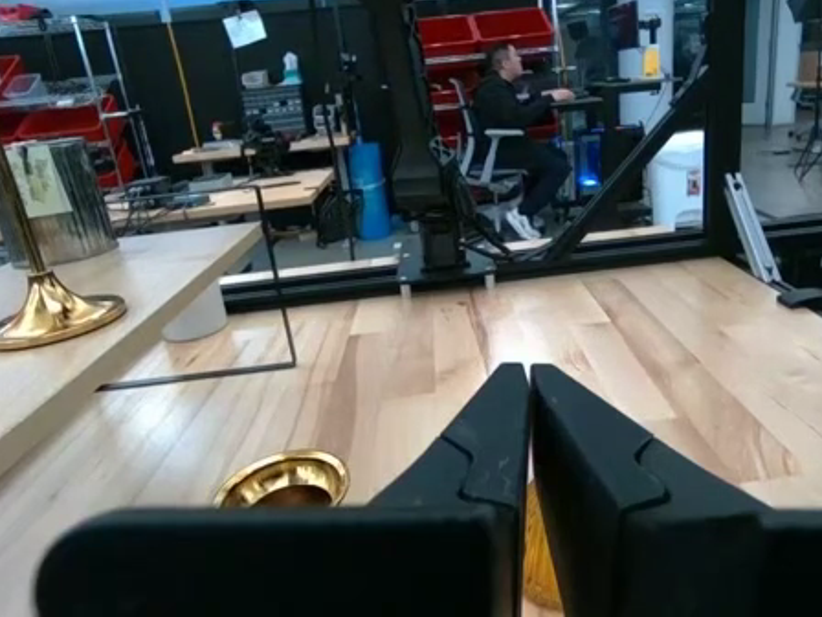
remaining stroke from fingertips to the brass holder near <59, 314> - 0.20 m
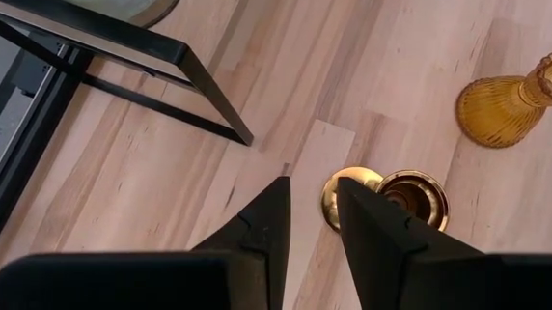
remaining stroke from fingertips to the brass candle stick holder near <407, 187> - 0.03 m
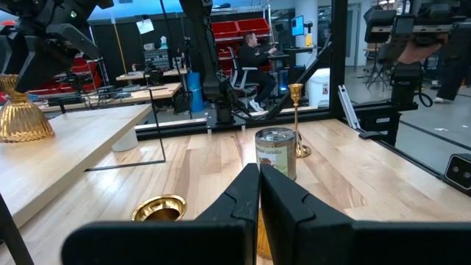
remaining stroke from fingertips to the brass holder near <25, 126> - 0.22 m
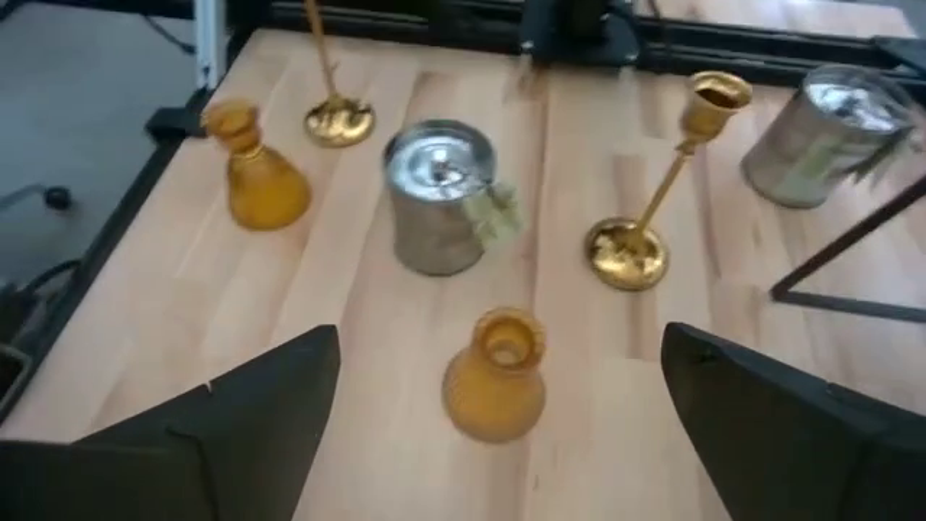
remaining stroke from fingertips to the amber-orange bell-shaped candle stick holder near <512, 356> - 0.11 m
